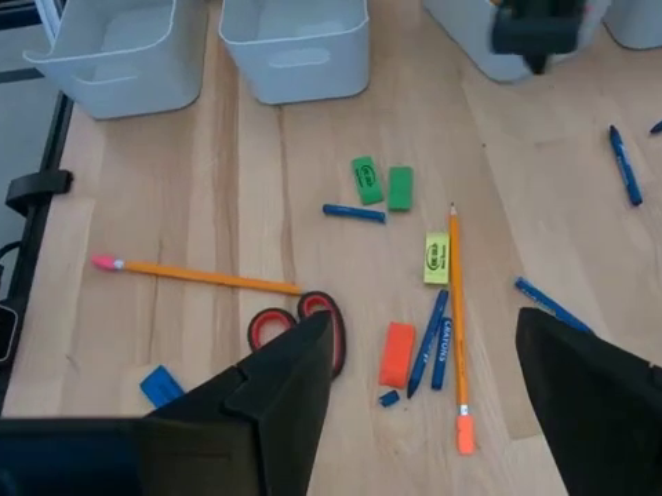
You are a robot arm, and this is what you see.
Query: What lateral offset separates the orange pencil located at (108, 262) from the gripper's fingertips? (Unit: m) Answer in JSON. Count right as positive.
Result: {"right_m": -0.247}
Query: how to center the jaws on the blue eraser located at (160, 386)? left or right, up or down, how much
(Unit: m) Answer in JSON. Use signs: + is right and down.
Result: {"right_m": -0.177, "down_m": 0.157}
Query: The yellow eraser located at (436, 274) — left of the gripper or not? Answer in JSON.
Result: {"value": false}
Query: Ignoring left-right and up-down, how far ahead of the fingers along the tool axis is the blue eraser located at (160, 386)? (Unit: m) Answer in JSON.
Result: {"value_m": 0.179}
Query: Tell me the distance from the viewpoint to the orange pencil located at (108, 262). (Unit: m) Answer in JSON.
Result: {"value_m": 0.382}
